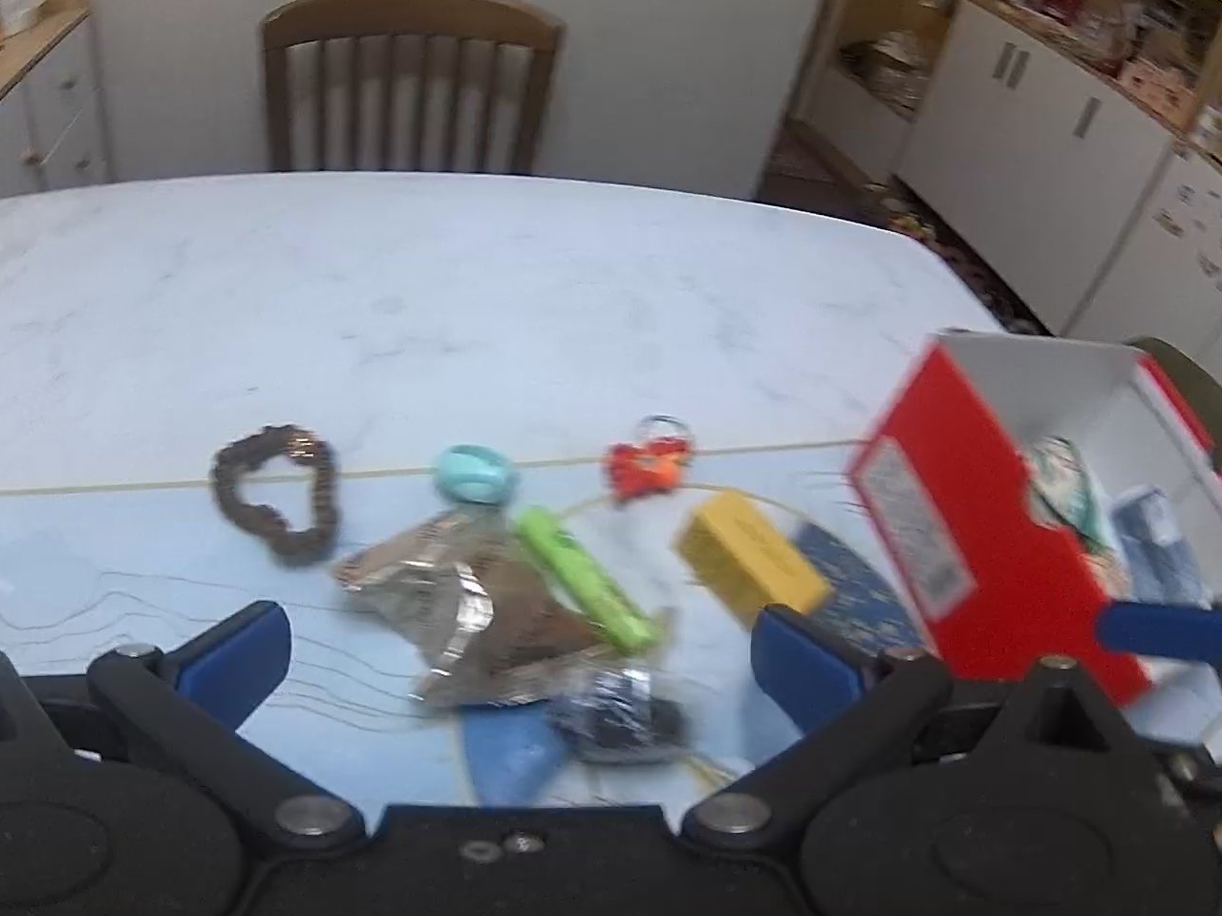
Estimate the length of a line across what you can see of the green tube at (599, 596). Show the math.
True size ~ 8.3 cm
Edges: (522, 513), (646, 647)
Size in the image = sqrt((646 - 522)**2 + (647 - 513)**2) = 183 px
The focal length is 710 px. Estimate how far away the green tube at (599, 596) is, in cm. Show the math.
Depth = focal length * true size / size in the image = 710 * 8.3 / 183 = 32.2 cm
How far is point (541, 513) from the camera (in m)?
0.327
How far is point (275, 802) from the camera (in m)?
0.061
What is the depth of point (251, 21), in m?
0.932
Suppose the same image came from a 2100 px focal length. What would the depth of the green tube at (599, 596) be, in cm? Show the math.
Depth = focal length * true size / size in the image = 2100 * 8.3 / 183 = 95.2 cm
